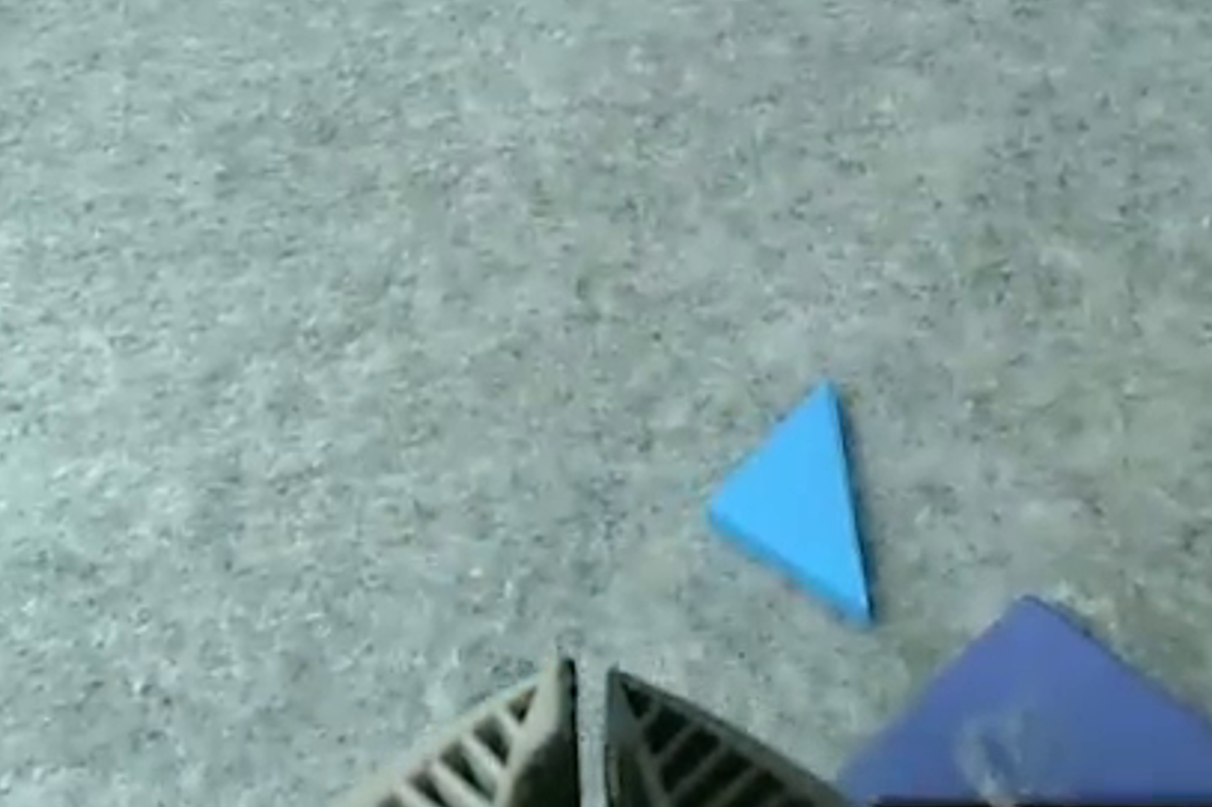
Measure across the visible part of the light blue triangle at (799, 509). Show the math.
True size ≈ 2.5 cm
Edge pixels: (714, 523), (858, 501)
Size in pixels = √((858 - 714)² + (523 - 501)²) = 146 px
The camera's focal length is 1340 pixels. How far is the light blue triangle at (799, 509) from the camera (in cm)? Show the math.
Distance = focal length · true size / size in pixels = 1340 · 2.5 / 146 = 22.9 cm
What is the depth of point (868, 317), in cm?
25.5
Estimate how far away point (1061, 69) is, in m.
0.28
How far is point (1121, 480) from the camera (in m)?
0.23
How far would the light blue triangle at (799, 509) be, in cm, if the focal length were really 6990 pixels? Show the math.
Distance = focal length · true size / size in pixels = 6990 · 2.5 / 146 = 119.7 cm
